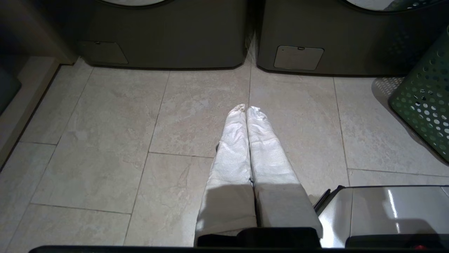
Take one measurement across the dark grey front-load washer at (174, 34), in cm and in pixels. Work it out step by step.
True size ≈ 68.5 cm
Opposite edges: (62, 34), (244, 34)
Size in the image = 244 - 62 = 182 px
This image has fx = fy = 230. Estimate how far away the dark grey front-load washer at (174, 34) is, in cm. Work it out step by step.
Depth = focal length · true size / size in the image = 230 · 68.5 / 182 = 86.6 cm
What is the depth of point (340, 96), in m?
0.893
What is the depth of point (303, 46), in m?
0.809
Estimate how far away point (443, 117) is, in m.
0.681
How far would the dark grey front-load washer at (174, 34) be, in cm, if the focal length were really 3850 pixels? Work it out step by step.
Depth = focal length · true size / size in the image = 3850 · 68.5 / 182 = 1449.0 cm
